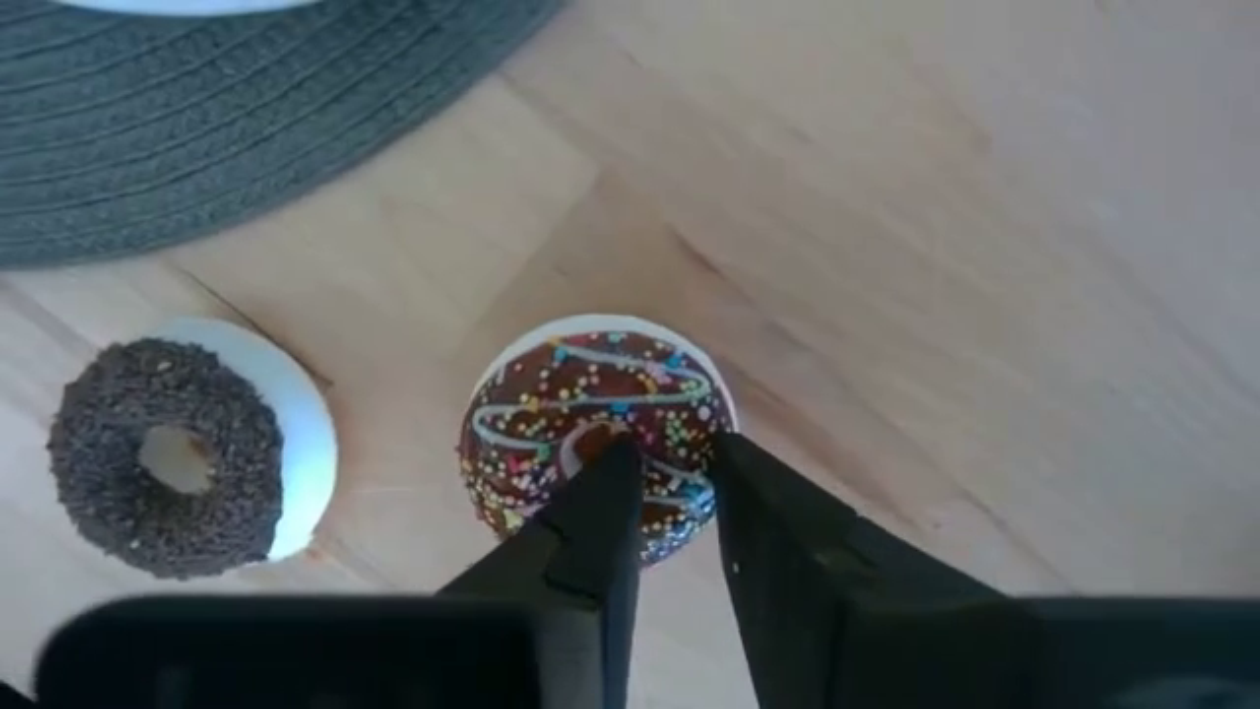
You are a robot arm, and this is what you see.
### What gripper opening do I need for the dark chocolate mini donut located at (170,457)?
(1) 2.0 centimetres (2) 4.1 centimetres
(2) 4.1 centimetres

